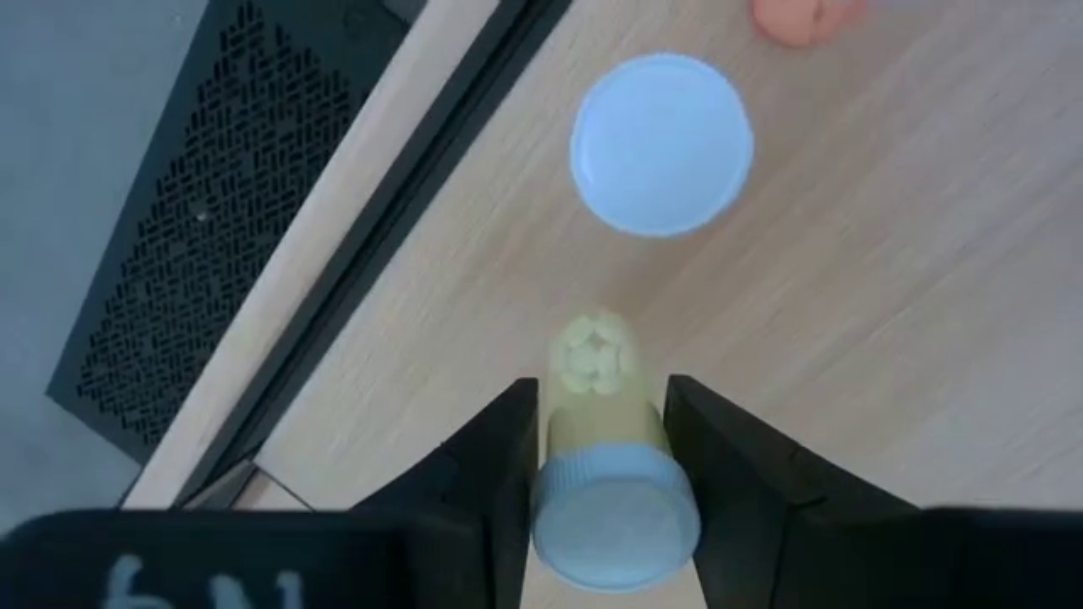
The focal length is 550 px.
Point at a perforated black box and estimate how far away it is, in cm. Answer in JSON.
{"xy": [188, 222], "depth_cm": 51.3}
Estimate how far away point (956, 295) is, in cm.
13.2
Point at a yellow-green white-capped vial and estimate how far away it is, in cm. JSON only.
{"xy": [596, 389], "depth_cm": 9.7}
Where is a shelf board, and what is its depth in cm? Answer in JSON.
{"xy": [880, 305], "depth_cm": 13.6}
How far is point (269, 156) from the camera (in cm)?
47.9
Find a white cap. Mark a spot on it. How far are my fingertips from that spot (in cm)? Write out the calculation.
Where the fingertips would meet: at (597, 400), depth ≈ 10.9 cm
White cap: at (613, 515), depth ≈ 7.8 cm
Forward = object depth - fingertip depth = 7.8 - 10.9 = -3.1 cm
Right of the fingertips ≈ -0.1 cm
Down from the fingertips ≈ 1.1 cm
Straight-line distance = √(forward² + right² + down²) = √((-3.1)² + (-0.1)² + 1.1²) = 3.3 cm
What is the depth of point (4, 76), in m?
1.044
